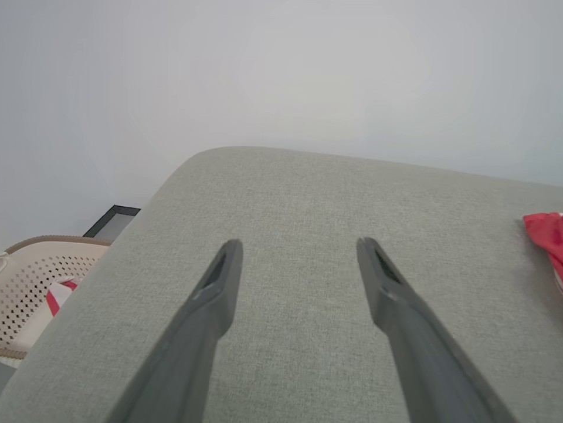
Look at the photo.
Question: distance from camera to pixel column 104, row 372? Give it in millimeters. Reply in plain English.
Answer: From the viewpoint of this photo, pixel column 104, row 372 is 224 mm away.

Question: Which is closer to the camera if you compare pixel column 162, row 145 and pixel column 557, row 44? Reply in plain English.
Answer: Of pixel column 162, row 145 and pixel column 557, row 44, the lower depth value goes to pixel column 557, row 44.

Question: Report the depth value at pixel column 163, row 287. Give it in millimeters. Reply in plain English.
Answer: From where the picture was taken, pixel column 163, row 287 is about 279 mm away.

Question: What distance separates pixel column 218, row 373 from the camera? Give it in millimeters. Reply in plain English.
Answer: In camera coordinates, pixel column 218, row 373 has a depth of 218 mm.

Question: Range to pixel column 359, row 374? Give it in millimeters. Reply in plain English.
Answer: In this image, the depth of pixel column 359, row 374 is roughly 214 mm.

